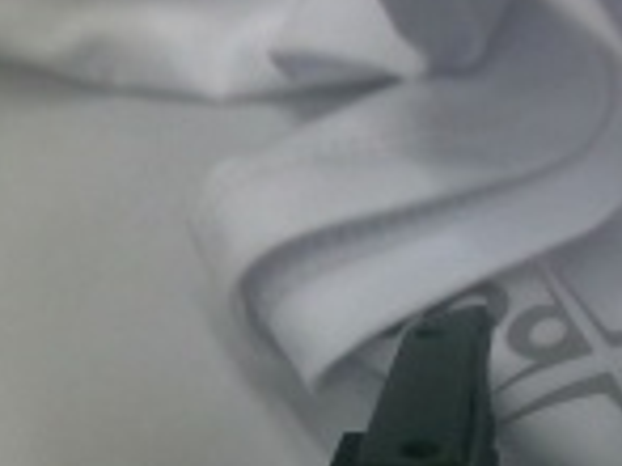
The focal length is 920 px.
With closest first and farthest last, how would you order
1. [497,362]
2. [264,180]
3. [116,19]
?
[497,362]
[264,180]
[116,19]

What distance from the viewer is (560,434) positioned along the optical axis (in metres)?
0.101

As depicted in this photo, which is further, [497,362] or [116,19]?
[116,19]

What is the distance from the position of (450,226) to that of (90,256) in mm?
59

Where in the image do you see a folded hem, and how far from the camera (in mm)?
(425,218), 128 mm

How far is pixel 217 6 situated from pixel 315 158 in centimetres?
5.6

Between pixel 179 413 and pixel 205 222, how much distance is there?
0.027 m

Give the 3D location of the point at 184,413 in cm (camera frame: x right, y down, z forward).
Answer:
(-1.6, 2.3, 12.4)

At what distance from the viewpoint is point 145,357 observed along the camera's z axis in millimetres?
133

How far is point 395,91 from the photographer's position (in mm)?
146

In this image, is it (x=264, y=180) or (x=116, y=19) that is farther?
(x=116, y=19)

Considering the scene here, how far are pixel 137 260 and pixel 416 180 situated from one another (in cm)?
4.6

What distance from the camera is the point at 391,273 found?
123mm

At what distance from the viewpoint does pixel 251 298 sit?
0.414 ft

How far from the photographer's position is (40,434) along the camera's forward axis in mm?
128

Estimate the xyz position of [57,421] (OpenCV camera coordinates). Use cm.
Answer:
(-3.2, 2.5, 12.9)

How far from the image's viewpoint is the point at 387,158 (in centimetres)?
13.5

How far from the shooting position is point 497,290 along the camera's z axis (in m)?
0.123

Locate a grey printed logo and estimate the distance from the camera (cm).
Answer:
[602, 370], 10.6 cm
